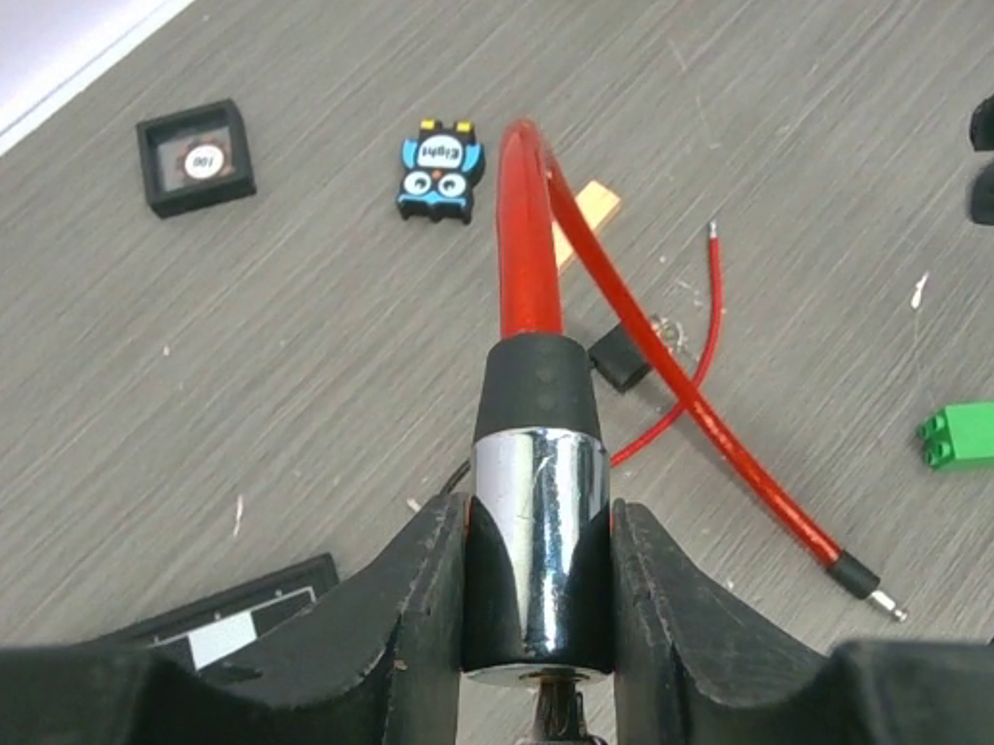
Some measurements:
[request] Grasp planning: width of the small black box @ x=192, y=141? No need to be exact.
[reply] 7 cm
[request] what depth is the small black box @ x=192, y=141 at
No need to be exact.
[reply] 58 cm
